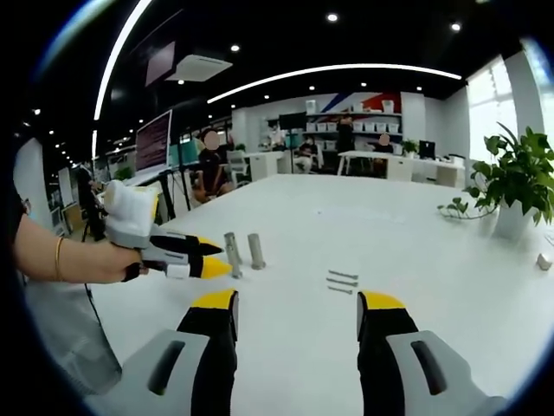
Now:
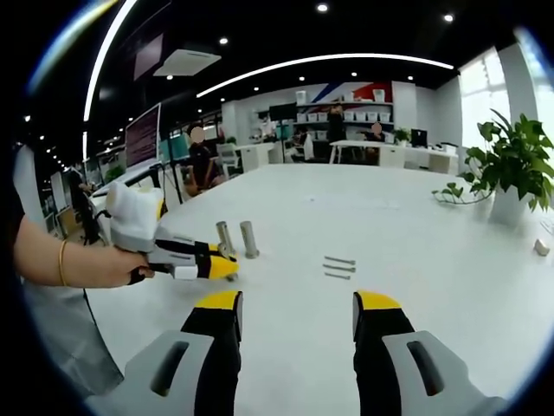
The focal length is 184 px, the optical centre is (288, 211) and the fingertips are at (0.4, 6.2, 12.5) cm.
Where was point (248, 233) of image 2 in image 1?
[255, 246]
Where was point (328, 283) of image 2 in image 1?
[331, 296]
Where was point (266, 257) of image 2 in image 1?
[271, 268]
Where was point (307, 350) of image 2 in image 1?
[307, 358]
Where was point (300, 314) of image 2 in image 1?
[302, 324]
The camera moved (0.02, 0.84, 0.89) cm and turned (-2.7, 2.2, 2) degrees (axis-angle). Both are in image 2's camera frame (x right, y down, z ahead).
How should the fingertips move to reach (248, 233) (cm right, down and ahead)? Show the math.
Same point in image 1: (255, 246)
Lens distortion: small
Without the rotation = (255, 246) rotated by (2.7, -2.2, -2) degrees = (249, 239)
Shift in y = 239 - 233 = 6 px, too small to triangulate
Estimated depth ≈ 29.3 cm
Right of the camera ≈ -6.6 cm
Down from the camera ≈ 3.6 cm
Offset = (right, down, depth) - fingertips = (-6.6, 3.6, 29.3) - (0.4, 6.2, 12.5) = (-7.0, -2.6, 16.8) cm
If I closed now, would that point be between the fingertips? no
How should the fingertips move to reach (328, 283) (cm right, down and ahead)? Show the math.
Same point in image 1: (331, 296)
Lens distortion: small
Without the rotation = (331, 296) rotated by (2.7, -2.2, -2) degrees = (326, 284)
Shift in x = 326 - 328 = -2 px, too small to triangulate
Estimated depth ≈ 24.2 cm
Right of the camera ≈ 5.7 cm
Down from the camera ≈ 10.2 cm
Offset = (right, down, depth) - fingertips = (5.7, 10.2, 24.2) - (0.4, 6.2, 12.5) = (5.3, 4.0, 11.7) cm
If I closed now, would that point be between the fingertips? no
